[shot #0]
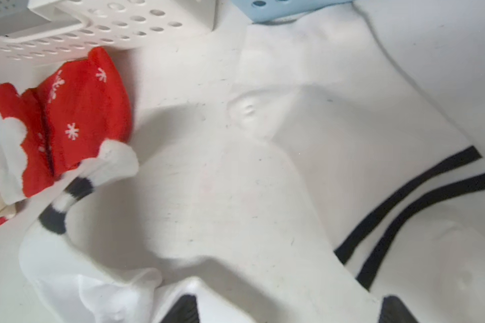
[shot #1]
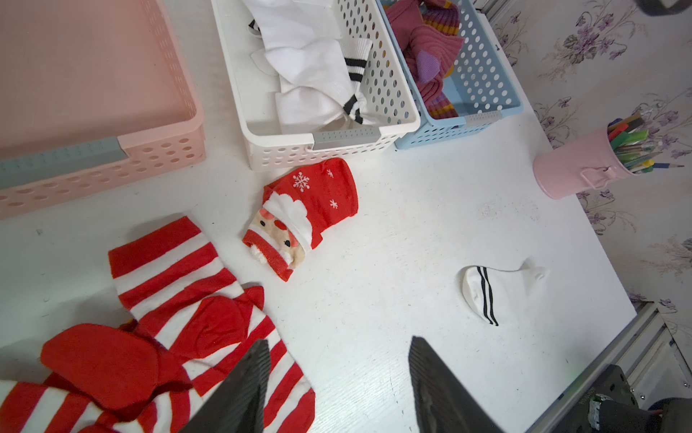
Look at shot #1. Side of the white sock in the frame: right.
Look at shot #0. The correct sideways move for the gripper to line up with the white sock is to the right.
